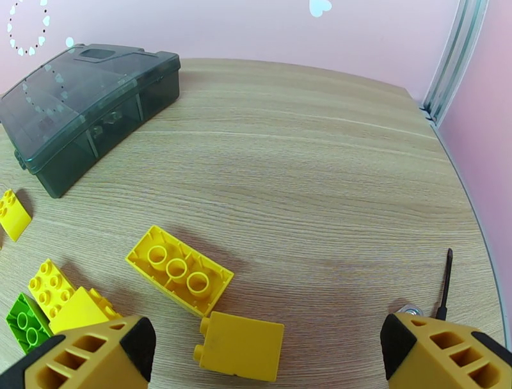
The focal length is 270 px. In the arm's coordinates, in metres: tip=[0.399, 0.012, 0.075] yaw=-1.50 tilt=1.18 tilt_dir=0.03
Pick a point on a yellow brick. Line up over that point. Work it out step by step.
Yellow brick: pixel (242, 346)
Going straight down, the gripper lands at: (262, 349)
Offset right in the image ≈ -0.009 m
Offset up in the image ≈ 0.002 m
Image right, in the arm's axes = (cos(yaw), sin(yaw)) = (cos(-1.50), sin(-1.50)) = (0.071, -0.997)
Image up, in the arm's axes = (-sin(yaw), cos(yaw)) = (0.997, 0.071)
Move = offset right * image right + offset up * image up = -0.009 * (0.071, -0.997) + 0.002 * (0.997, 0.071) = (0.001, 0.009) m
Target = tip + move = (0.399, 0.012) + (0.001, 0.009) = (0.400, 0.021) m
Distance to move = sqrt(0.001^2 + 0.009^2) = 0.009 m
Lined up already (within 0.02 m)? 0.009 < 0.02, so yes
